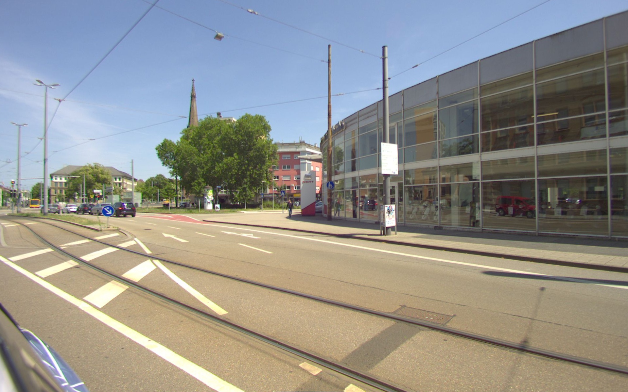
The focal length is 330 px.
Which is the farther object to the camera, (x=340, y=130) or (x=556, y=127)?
(x=340, y=130)

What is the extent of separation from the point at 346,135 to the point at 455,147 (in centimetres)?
1001

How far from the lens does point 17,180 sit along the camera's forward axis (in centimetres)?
5085

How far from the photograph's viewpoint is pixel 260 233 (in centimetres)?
1604

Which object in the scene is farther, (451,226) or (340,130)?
(340,130)

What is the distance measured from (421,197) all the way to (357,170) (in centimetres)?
522

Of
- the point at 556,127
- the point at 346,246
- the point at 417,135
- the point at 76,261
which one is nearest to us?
the point at 76,261

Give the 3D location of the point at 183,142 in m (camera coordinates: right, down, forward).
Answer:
(-29.61, -11.99, 77.10)

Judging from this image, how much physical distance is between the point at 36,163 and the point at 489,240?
141ft

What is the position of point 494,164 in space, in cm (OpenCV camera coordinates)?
(818, -133, 1444)

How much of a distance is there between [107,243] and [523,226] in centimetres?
1559

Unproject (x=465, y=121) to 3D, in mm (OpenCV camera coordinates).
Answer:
(8650, -3948, 17994)

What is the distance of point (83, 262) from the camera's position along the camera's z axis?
807 centimetres

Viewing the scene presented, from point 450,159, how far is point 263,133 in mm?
53687

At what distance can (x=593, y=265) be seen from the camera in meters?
7.15

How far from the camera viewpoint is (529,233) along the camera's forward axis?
12065mm

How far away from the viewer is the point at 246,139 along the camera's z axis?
7295 centimetres

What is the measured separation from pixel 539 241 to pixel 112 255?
41.3ft

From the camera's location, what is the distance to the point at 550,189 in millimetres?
31782

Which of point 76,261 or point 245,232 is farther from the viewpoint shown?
point 245,232

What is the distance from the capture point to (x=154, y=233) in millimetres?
16613

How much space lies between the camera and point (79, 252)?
9.64m

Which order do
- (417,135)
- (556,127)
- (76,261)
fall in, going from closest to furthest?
1. (76,261)
2. (556,127)
3. (417,135)
